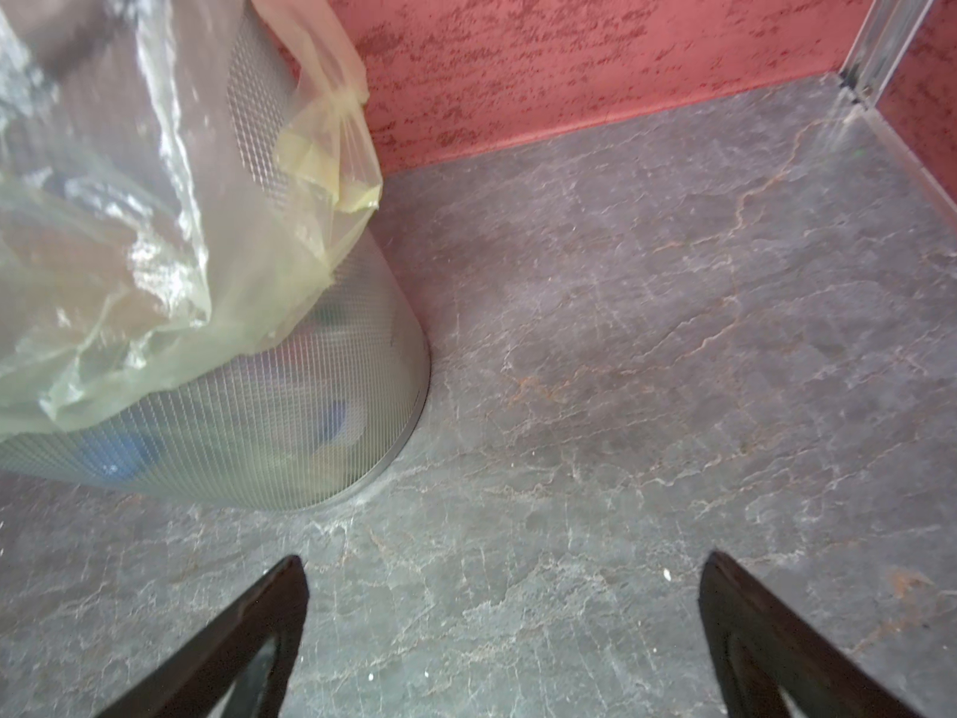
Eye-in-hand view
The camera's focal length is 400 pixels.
| sideways and up-down fingertip shift to the translucent bag at pixel (127, 262) | 9.8 cm to the left and 5.8 cm up |
| forward gap from the gripper tips along the gripper's axis to the translucent bag at pixel (127, 262) | 4.6 cm |
